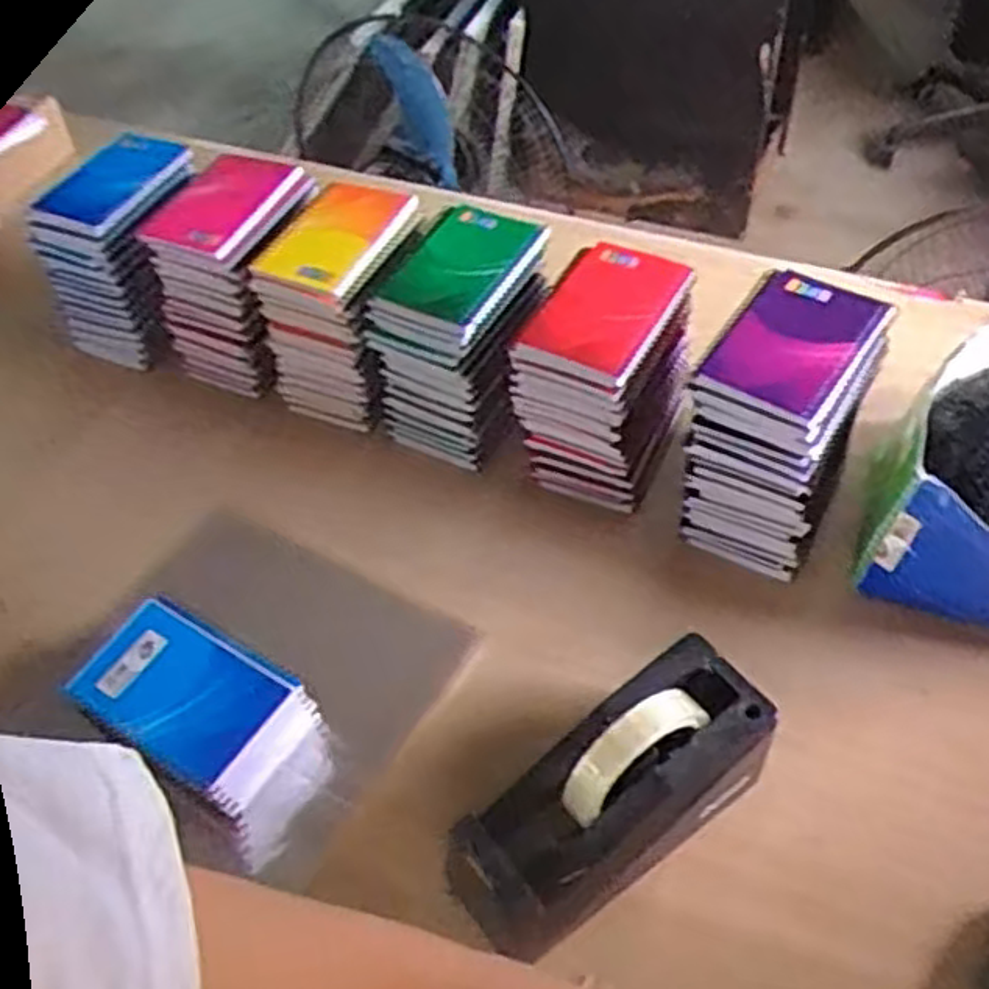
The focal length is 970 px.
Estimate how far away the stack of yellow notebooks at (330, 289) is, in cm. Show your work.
Edge pixels: (350, 183), (303, 416)
Physical span ≈ 20.4 cm
Span in pixels = sqrt((350 - 303)^2 + (416 - 183)^2) = 238 px
Depth = focal length * physical span / span in pixels = 970 * 20.4 / 238 = 83.1 cm
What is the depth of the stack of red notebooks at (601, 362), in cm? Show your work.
Edge pixels: (608, 242), (609, 509)
Physical span ≈ 20.9 cm
Span in pixels = sqrt((609 - 608)^2 + (509 - 242)^2) = 267 px
Depth = focal length * physical span / span in pixels = 970 * 20.9 / 267 = 75.9 cm
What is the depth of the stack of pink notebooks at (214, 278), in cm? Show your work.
Edge pixels: (246, 155), (197, 380)
Physical span ≈ 20.5 cm
Span in pixels = sqrt((246 - 197)^2 + (380 - 155)^2) = 230 px
Depth = focal length * physical span / span in pixels = 970 * 20.5 / 230 = 86.5 cm
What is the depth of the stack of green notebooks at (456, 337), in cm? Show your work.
Edge pixels: (483, 208), (418, 452)
Physical span ≈ 20.7 cm
Span in pixels = sqrt((483 - 418)^2 + (452 - 208)^2) = 253 px
Depth = focal length * physical span / span in pixels = 970 * 20.7 / 253 = 79.4 cm
